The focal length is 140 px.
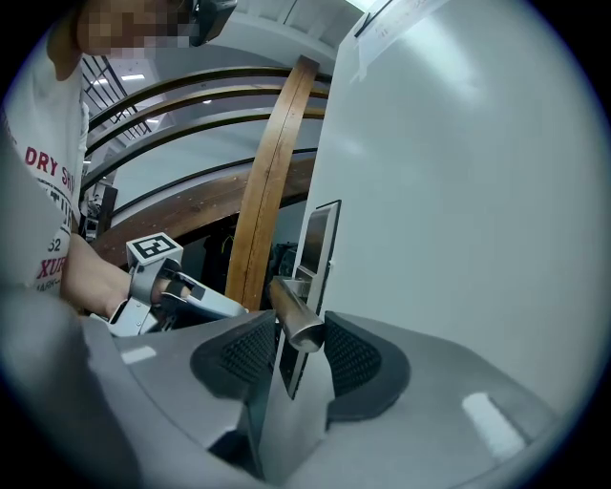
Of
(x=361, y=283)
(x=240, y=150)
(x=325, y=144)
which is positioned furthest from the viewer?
(x=240, y=150)

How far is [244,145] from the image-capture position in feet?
6.069

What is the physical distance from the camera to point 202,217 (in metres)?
0.603

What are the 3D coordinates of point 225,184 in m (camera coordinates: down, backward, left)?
(-0.286, -0.636, 0.381)

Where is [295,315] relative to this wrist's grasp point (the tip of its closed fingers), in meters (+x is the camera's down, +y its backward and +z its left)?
(0.005, -0.001, -0.001)

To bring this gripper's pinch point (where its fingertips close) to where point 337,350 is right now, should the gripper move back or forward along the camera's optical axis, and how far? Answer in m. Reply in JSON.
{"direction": "back", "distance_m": 0.021}

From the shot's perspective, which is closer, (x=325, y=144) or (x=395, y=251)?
(x=395, y=251)

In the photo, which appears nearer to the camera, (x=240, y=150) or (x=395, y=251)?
(x=395, y=251)

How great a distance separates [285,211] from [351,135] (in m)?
1.661

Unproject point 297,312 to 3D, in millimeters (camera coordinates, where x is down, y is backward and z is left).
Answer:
(56, -110, 5)

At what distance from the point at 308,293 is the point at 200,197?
0.699 m

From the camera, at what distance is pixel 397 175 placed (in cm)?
11.0

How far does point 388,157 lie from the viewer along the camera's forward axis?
12.2 centimetres

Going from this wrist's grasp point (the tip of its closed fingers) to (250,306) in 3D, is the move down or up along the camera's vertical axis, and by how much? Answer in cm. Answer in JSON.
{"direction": "down", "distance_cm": 22.2}

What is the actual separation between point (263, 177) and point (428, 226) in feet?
2.002

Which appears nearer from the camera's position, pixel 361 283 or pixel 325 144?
pixel 361 283

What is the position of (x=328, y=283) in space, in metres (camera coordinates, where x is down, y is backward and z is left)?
(0.052, -0.180, -0.033)

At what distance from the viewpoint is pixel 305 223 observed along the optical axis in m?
0.289

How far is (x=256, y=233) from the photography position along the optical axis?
1.882 feet

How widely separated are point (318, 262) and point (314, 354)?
0.428ft

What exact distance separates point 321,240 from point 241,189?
2.092 feet

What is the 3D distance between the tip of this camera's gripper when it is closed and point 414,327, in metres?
0.088

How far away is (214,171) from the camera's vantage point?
1704mm

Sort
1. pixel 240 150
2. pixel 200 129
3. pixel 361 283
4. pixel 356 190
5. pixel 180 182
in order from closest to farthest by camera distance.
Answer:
pixel 361 283
pixel 356 190
pixel 200 129
pixel 180 182
pixel 240 150

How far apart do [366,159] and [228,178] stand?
0.696 m

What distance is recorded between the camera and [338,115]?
245 mm

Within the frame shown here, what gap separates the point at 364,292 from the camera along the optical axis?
12.4 cm
